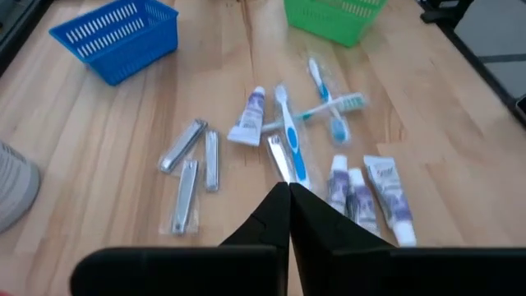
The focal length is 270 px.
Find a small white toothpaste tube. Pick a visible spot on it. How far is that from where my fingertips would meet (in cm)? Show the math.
Where the fingertips would meet: pixel (289, 197), depth ≈ 11.0 cm
Small white toothpaste tube: pixel (380, 165), depth ≈ 29.2 cm
Ahead = object depth - fingertip depth = 29.2 - 11.0 = 18.2 cm
Right of the fingertips ≈ 11.7 cm
Down from the fingertips ≈ -0.2 cm
Total distance = √(ahead² + right² + down²) = √(18.2² + 11.7² + (-0.2)²) = 21.6 cm
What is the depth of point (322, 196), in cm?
28.3
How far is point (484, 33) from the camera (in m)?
1.86
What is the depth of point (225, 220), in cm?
27.3
